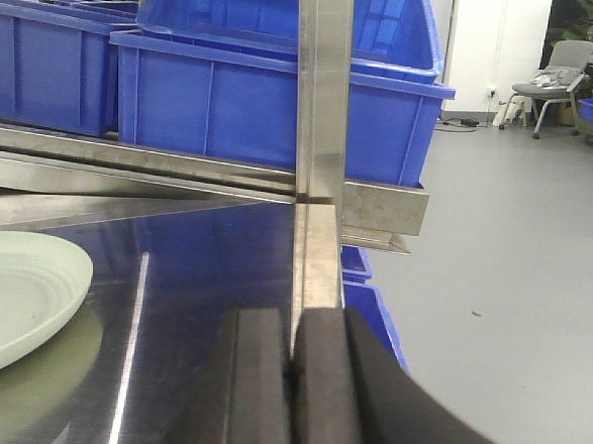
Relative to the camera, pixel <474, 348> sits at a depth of 145.7 cm.
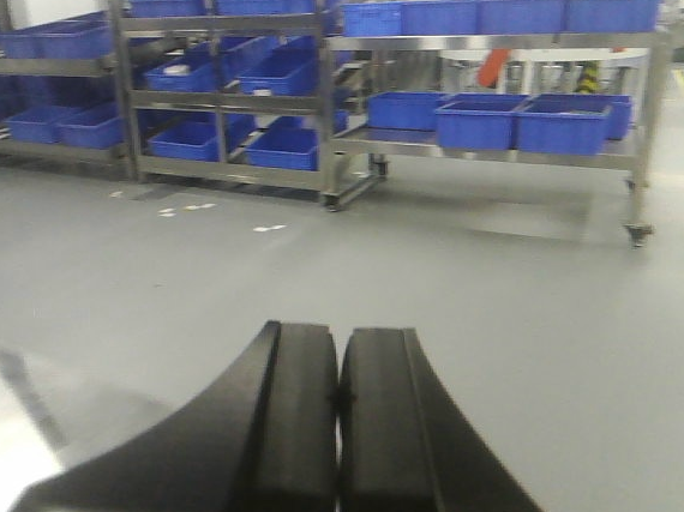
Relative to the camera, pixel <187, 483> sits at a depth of 7.0 cm.
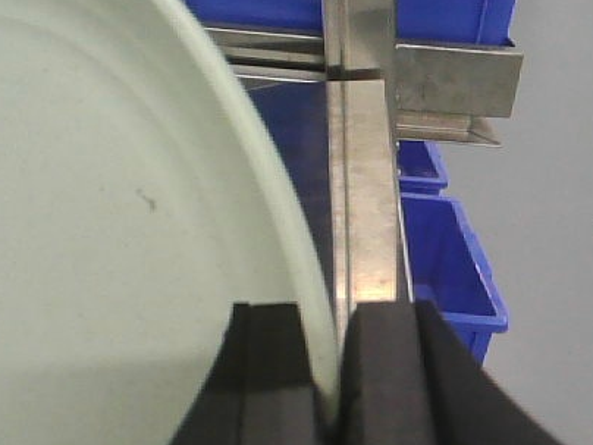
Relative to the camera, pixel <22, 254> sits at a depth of 16.8 cm.
